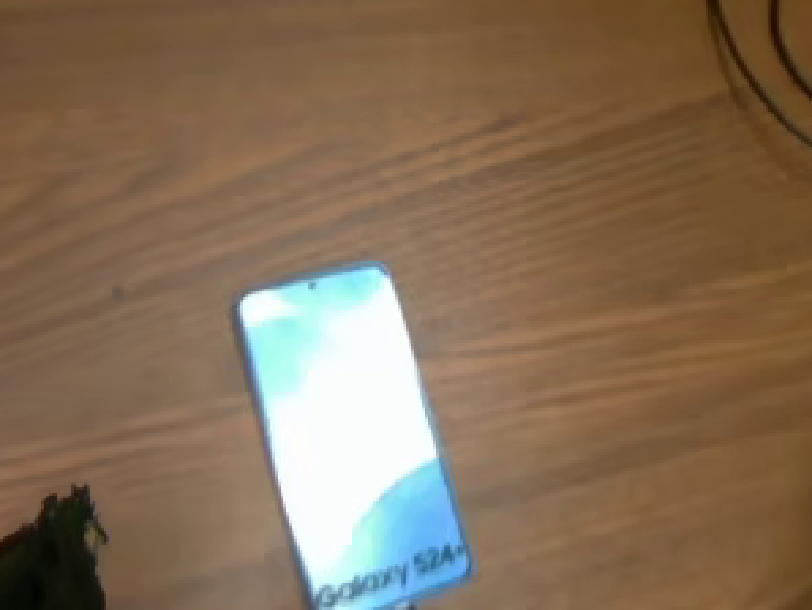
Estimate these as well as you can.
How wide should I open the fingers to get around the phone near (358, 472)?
Something like 7.6cm.
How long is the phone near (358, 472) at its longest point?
Probably 15.8cm.
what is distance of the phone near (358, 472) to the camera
The depth is 40.9cm.
